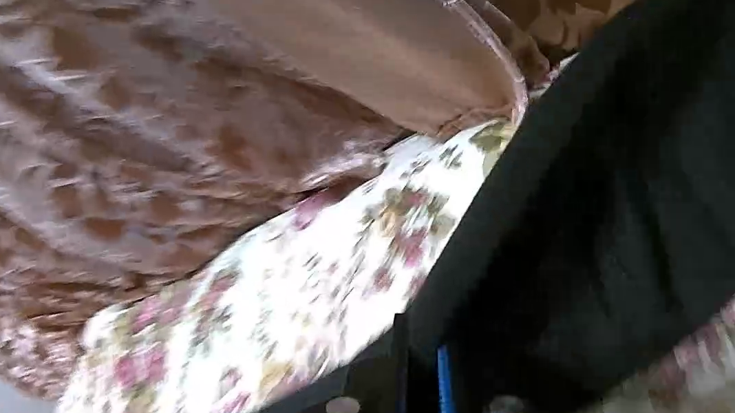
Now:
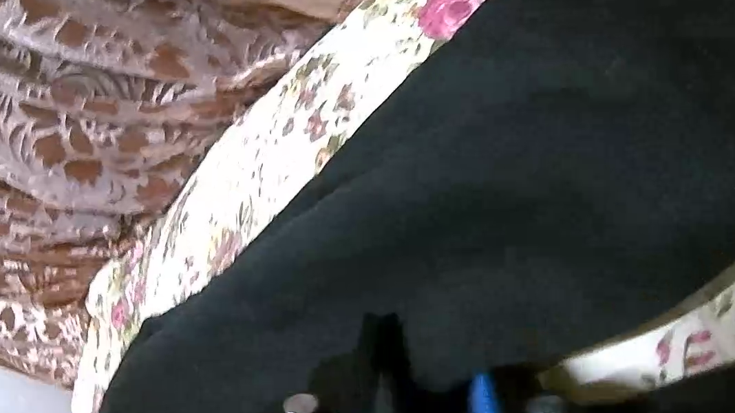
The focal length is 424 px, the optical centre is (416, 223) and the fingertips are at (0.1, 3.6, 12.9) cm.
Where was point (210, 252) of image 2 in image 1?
[261, 377]
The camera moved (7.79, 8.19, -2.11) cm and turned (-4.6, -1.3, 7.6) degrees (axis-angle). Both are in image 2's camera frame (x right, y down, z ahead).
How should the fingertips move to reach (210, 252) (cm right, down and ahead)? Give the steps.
Match in image 1: (261, 377)
Lens distortion: too large to triangulate
Estimated depth ≈ 31.6 cm
Right of the camera ≈ -16.8 cm
Down from the camera ≈ 2.4 cm
Offset = (right, down, depth) - fingertips = (-16.8, 2.4, 31.6) - (0.1, 3.6, 12.9) = (-16.9, -1.2, 18.7) cm
Between the fingers? no
